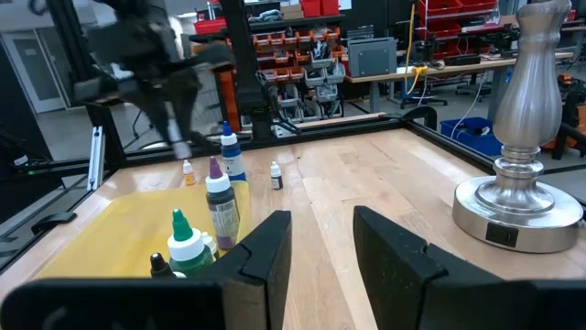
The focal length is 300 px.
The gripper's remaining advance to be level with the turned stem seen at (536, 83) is 21 centimeters.
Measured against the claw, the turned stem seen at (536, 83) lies right.
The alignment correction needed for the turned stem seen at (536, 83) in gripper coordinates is 23 centimeters to the right and 3 centimeters up.
